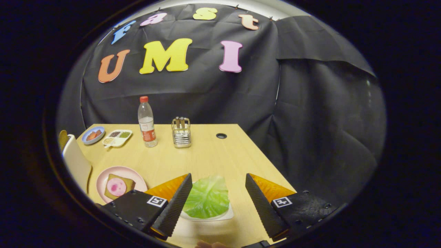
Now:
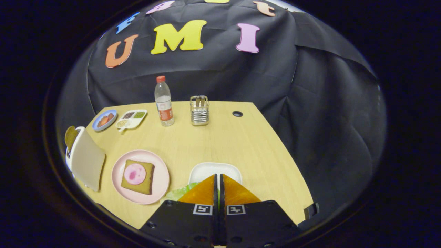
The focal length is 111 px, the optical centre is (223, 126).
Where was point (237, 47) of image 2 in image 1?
[221, 67]
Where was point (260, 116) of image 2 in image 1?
[245, 137]
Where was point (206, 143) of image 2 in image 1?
[187, 165]
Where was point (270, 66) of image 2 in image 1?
[254, 85]
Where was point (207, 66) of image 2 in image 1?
[191, 89]
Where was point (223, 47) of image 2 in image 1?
[207, 67]
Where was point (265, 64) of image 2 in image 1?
[248, 83]
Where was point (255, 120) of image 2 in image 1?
[240, 141]
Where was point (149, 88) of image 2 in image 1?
[136, 108]
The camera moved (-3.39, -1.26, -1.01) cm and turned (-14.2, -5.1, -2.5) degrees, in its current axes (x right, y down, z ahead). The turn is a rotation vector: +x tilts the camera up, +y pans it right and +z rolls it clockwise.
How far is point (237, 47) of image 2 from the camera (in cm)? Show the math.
Match in image 1: (221, 67)
Lens distortion: too large to triangulate
Depth ≈ 56.1 cm
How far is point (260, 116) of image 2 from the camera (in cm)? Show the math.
Match in image 1: (245, 137)
Lens distortion: small
Corrected for the turn = (245, 137) rotated by (14.2, 5.1, 2.5) degrees = (256, 110)
Disparity in y = 110 - 116 = -6 px, too small to triangulate
Depth ≈ 62.5 cm
